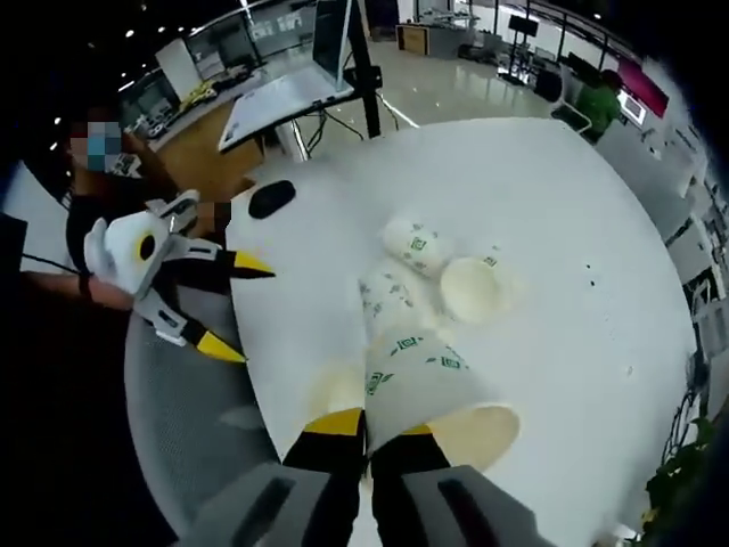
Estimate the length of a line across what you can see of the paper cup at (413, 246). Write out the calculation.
True size ≈ 5.2 cm
Edges: (404, 262), (426, 228)
Size in the image = √((426 - 404)² + (262 - 228)²) = 40 px
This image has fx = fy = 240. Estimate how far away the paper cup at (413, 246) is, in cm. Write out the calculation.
Distance from the camera = focal length × true size / size in the image = 240 × 5.2 / 40 = 31.2 cm
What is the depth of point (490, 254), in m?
0.269
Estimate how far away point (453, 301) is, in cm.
23.5
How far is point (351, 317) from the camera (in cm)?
32.2
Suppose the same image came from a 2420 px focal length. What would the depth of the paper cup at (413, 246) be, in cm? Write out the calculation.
Distance from the camera = focal length × true size / size in the image = 2420 × 5.2 / 40 = 314.6 cm
